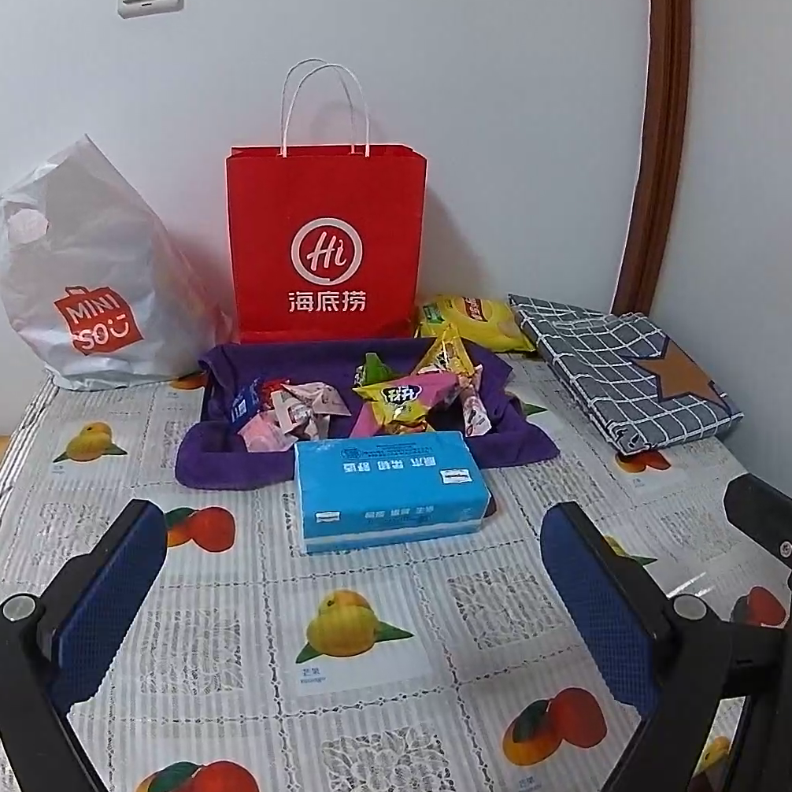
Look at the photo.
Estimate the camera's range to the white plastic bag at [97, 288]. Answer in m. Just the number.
0.478

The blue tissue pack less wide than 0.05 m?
No.

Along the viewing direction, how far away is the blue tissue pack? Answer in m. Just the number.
0.375

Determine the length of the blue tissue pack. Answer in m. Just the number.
0.153

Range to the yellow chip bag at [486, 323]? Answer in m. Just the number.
0.679

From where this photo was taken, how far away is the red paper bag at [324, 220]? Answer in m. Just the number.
0.541

